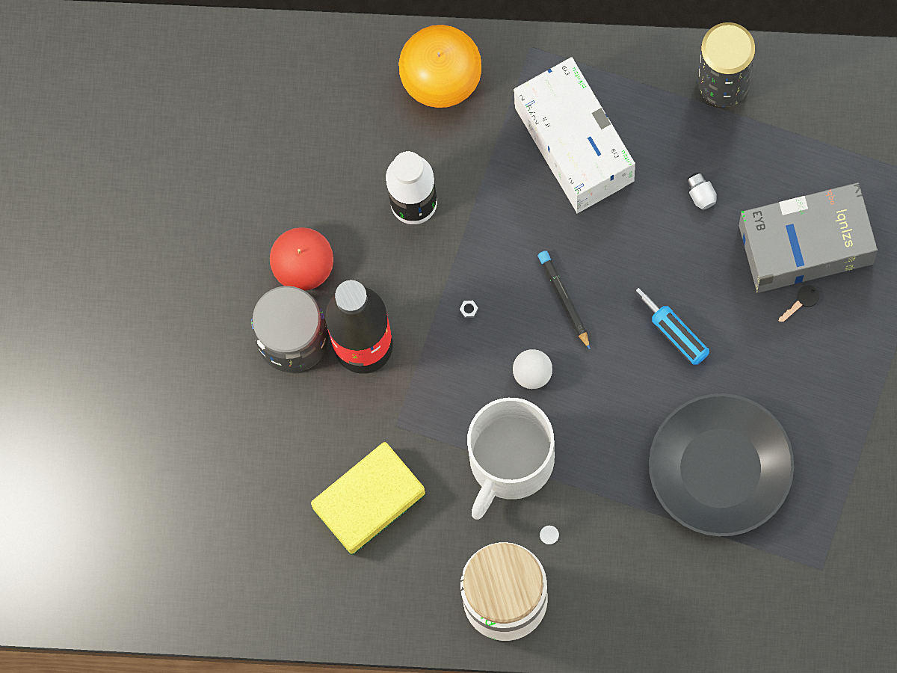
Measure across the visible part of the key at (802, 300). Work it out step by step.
Real size ≈ 4.8 cm
Endpoints: (782, 321), (815, 288)
Size in the image = √((815 − 782)² + (321 − 288)²) = 47 px
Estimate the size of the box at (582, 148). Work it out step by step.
Real size ≈ 14.1 cm
Endpoints: (539, 75), (609, 194)
Size in the image = √((609 − 539)² + (194 − 75)²) = 138 px
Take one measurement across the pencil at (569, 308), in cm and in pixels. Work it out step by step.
Real size ≈ 11.0 cm
Endpoints: (541, 252), (589, 348)
Size in the image = √((589 − 541)² + (348 − 252)²) = 107 px
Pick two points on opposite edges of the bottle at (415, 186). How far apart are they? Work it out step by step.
Real size ≈ 4.7 cm
Endpoints: (388, 191), (434, 184)
Size in the image = √((434 − 388)² + (191 − 184)²) = 47 px
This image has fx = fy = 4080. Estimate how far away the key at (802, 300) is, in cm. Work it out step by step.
Distance from the camera = focal length × real size ÷ size in the image = 4080 × 4.8 ÷ 47 = 416.7 cm
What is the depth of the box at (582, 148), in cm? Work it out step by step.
Distance from the camera = focal length × real size ÷ size in the image = 4080 × 14.1 ÷ 138 = 416.9 cm
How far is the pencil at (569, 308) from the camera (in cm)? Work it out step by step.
Distance from the camera = focal length × real size ÷ size in the image = 4080 × 11.0 ÷ 107 = 419.4 cm
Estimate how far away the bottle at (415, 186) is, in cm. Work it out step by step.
Distance from the camera = focal length × real size ÷ size in the image = 4080 × 4.7 ÷ 47 = 408.0 cm
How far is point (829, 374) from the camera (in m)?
4.103
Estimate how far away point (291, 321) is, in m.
4.034
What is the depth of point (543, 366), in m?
4.077
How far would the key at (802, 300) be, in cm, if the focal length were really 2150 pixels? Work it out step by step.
Distance from the camera = focal length × real size ÷ size in the image = 2150 × 4.8 ÷ 47 = 219.6 cm
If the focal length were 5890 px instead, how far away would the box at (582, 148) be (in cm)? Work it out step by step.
Distance from the camera = focal length × real size ÷ size in the image = 5890 × 14.1 ÷ 138 = 601.8 cm
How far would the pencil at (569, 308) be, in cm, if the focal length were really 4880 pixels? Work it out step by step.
Distance from the camera = focal length × real size ÷ size in the image = 4880 × 11.0 ÷ 107 = 501.7 cm
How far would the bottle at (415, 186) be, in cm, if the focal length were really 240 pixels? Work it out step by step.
Distance from the camera = focal length × real size ÷ size in the image = 240 × 4.7 ÷ 47 = 24.0 cm
